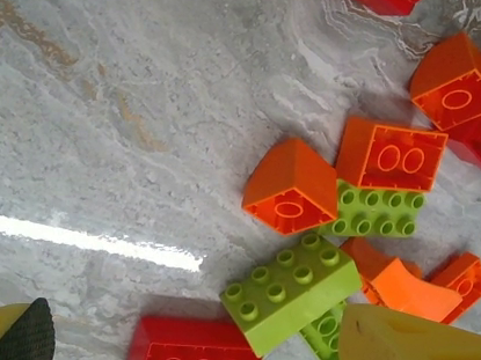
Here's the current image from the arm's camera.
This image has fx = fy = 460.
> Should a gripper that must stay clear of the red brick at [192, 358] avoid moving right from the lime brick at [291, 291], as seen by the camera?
no
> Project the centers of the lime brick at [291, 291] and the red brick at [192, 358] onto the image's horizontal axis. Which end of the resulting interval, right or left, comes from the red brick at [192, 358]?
left
